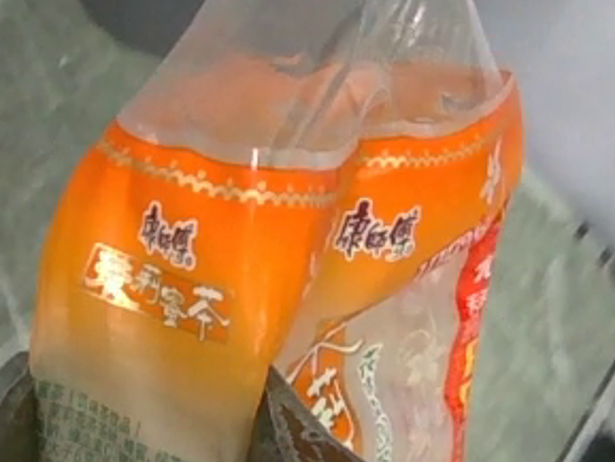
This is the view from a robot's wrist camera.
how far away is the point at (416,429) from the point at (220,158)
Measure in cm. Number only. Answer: 8.6
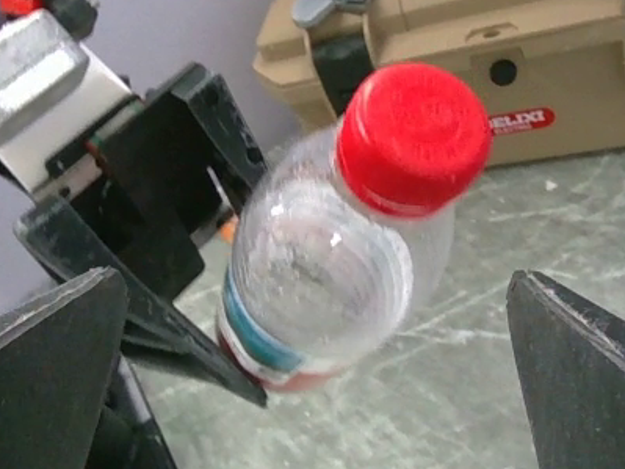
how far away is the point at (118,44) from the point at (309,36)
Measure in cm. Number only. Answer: 25.6
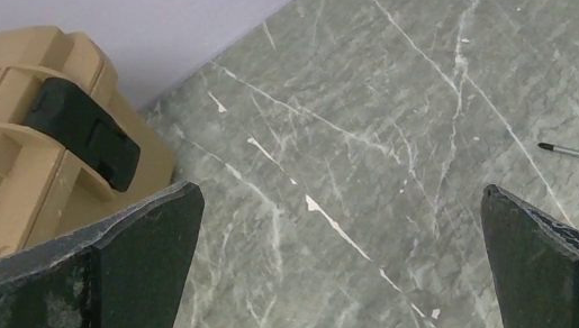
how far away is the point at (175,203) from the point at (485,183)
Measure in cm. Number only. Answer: 37.3
